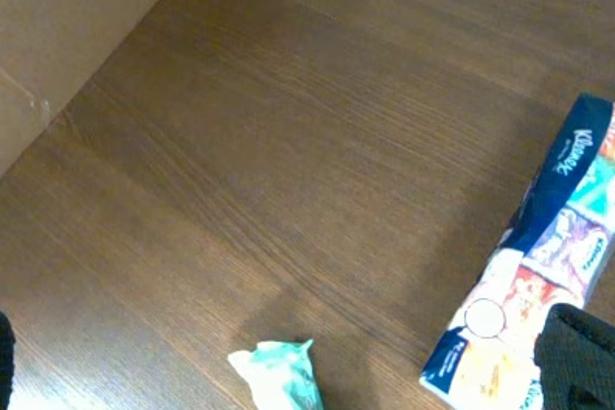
Give the fingertip-relative position of the mint green packet seen at (x=274, y=367), gripper frame. (Unit: cm) No need to be exact. -> Left by 1 centimetre; down by 24 centimetres; forward by 20 centimetres
